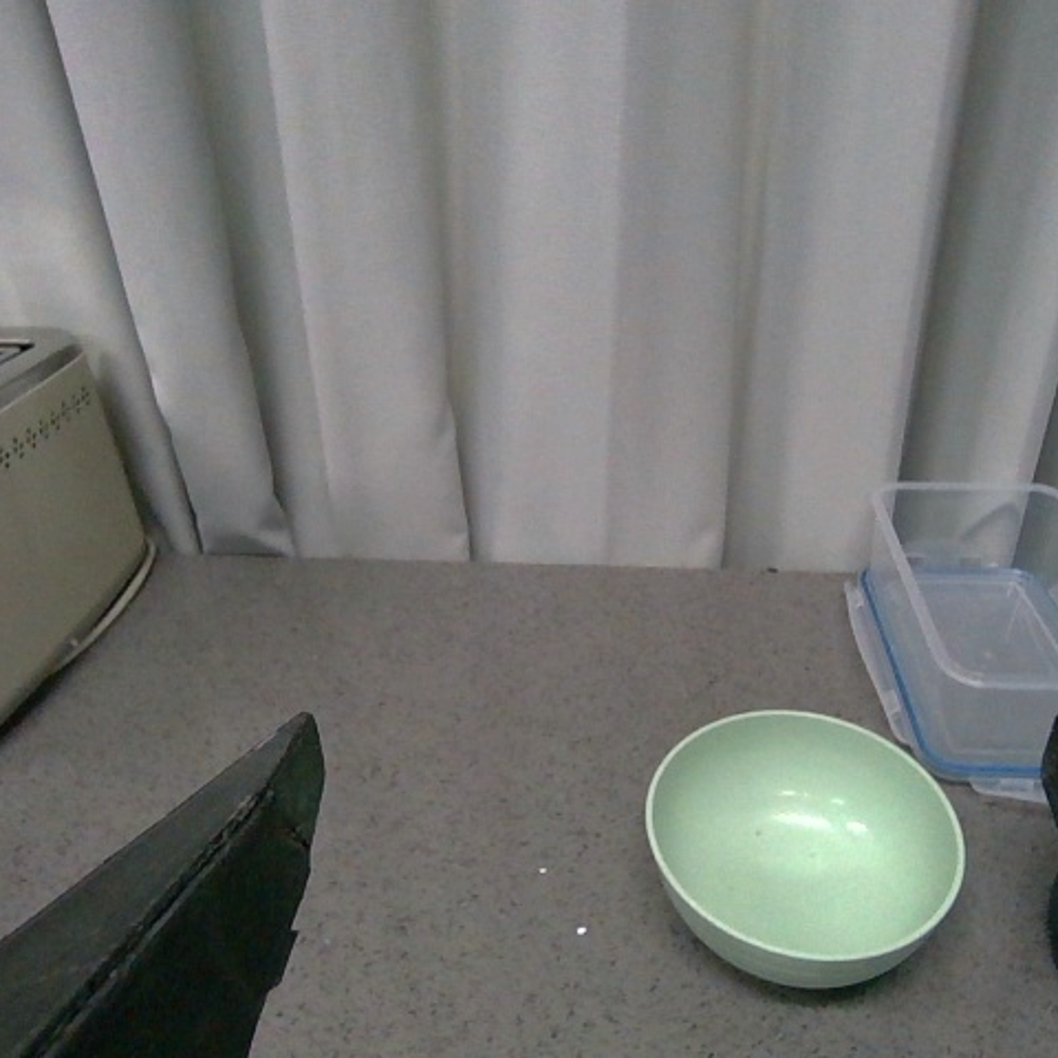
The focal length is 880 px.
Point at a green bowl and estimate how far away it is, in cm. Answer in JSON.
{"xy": [803, 845], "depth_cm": 42.9}
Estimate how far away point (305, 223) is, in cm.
54.4
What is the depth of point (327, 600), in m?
0.629
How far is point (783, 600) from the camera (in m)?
0.625
